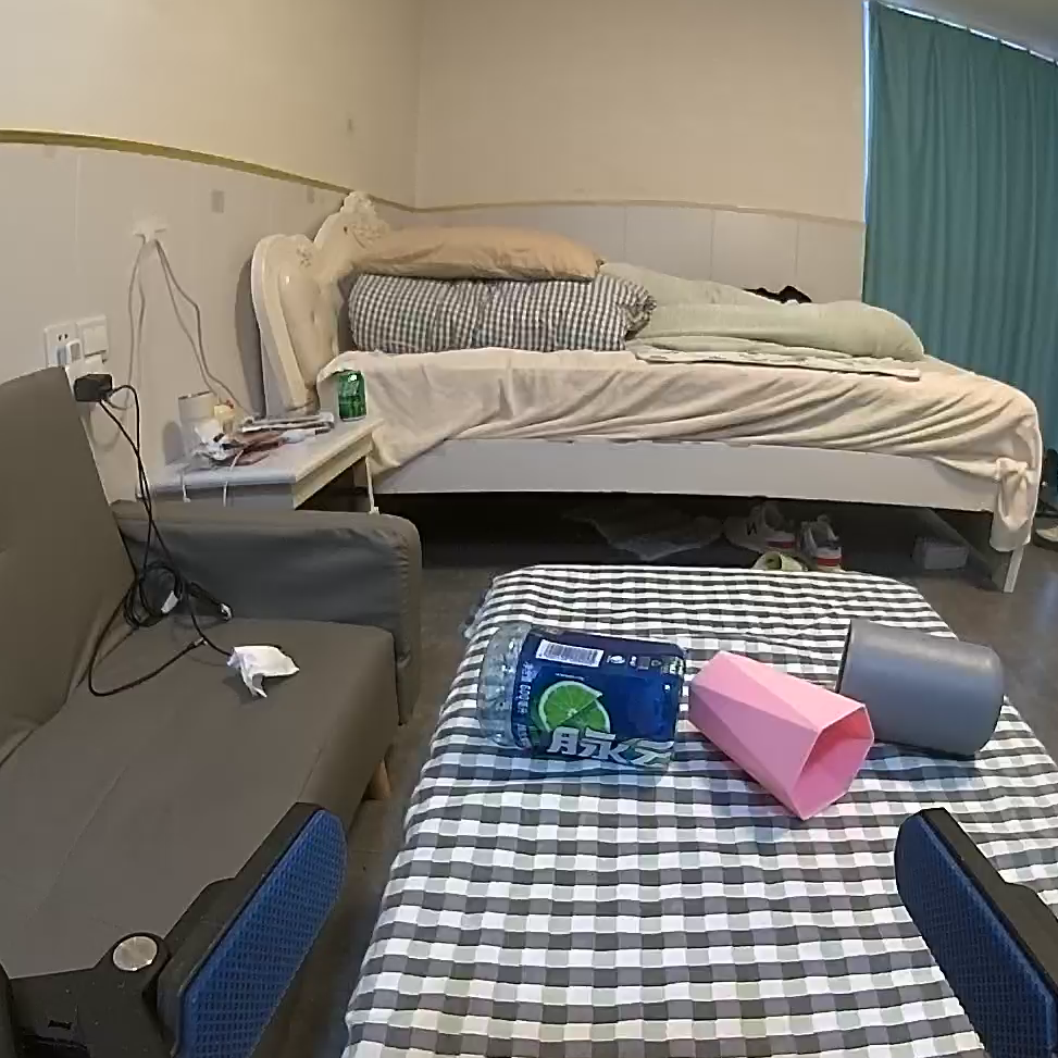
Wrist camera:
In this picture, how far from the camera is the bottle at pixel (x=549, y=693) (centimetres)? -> 35.3 cm from the camera.
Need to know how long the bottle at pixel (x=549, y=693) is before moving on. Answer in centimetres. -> Roughly 10.9 cm.
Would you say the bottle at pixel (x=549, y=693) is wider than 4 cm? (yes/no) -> yes
